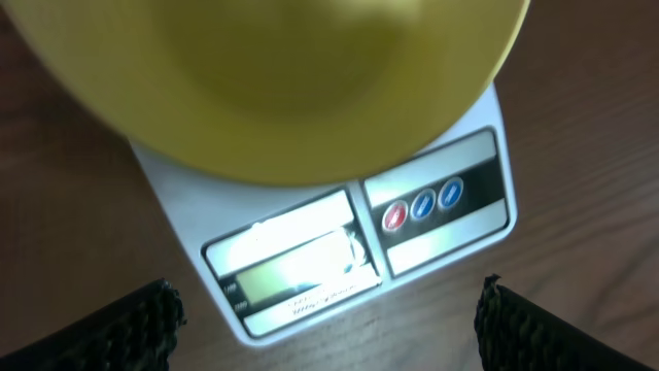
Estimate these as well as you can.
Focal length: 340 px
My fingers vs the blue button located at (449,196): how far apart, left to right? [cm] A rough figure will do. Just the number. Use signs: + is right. +6
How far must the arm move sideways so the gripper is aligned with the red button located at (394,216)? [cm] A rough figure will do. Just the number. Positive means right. +3
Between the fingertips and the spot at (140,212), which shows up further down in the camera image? The fingertips.
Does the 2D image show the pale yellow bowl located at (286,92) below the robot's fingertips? Nope.
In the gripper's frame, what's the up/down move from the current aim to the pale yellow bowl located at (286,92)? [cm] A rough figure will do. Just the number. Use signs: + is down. -5
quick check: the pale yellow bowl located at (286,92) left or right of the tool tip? left
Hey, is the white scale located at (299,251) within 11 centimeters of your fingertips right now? Yep.
